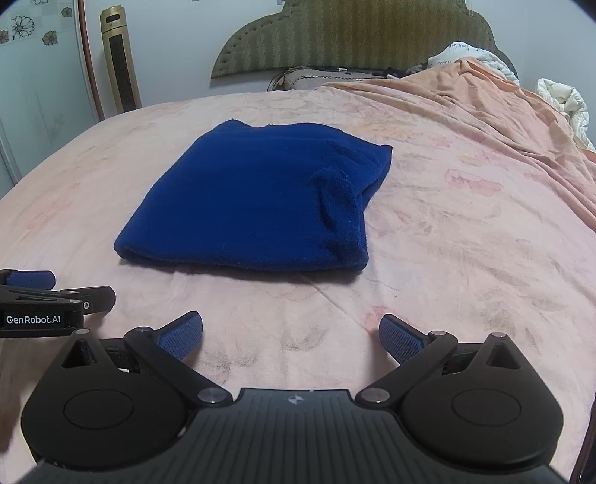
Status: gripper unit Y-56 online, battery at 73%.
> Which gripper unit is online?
The gripper unit online is Y-56.
> Estimate the true distance between the point at pixel (308,77) and the gold tower appliance at pixel (119,60). Answer in centimeters.
About 91.1 cm.
> Is the point at pixel (308,77) at a shallower depth than point (318,381)? Write 1 for yes and 0 for no.
0
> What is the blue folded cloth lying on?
It is lying on a bed with a pale pink cover.
> Would you say the gold tower appliance at pixel (119,60) or the green padded headboard at pixel (354,33) is farther from the camera?
I'd go with the green padded headboard.
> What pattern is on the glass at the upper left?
Flower shapes.
> How far does the camera sit from the point at pixel (484,108), in centimeters?
Looks like 46.1 cm.
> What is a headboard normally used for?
It is used to support and finish the head end of a bed.
